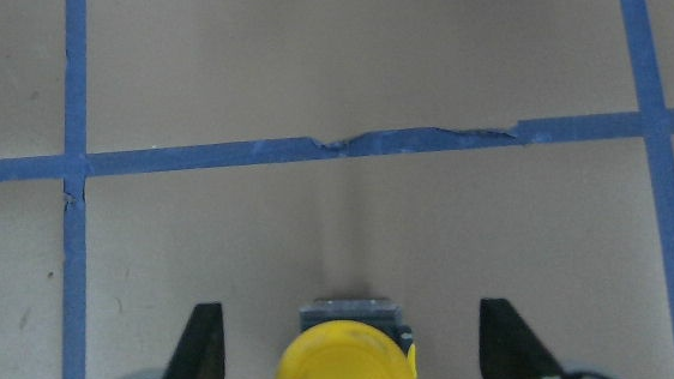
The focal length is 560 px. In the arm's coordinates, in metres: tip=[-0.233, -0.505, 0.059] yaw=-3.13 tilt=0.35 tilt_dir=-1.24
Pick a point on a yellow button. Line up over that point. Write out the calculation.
Yellow button: pixel (342, 367)
Where the gripper would land: (349, 325)
Gap right in the image ≈ -0.001 m
Gap up in the image ≈ -0.008 m
Image right, in the arm's axes = (cos(yaw), sin(yaw)) = (cos(-3.13), sin(-3.13)) = (-1.000, -0.012)
Image up, in the arm's axes = (-sin(yaw), cos(yaw)) = (0.012, -1.000)
Move = gap right · image right + gap up · image up = -0.001 · (-1.000, -0.012) + (-0.008) · (0.012, -1.000) = (0.001, 0.008) m
New position = tip + move = (-0.233, -0.505) + (0.001, 0.008) = (-0.232, -0.497) m
Length of the move = √(0.001² + 0.008²) = 0.008 m
Lined up before moving (within 0.02 m)? 0.008 < 0.02, so yes
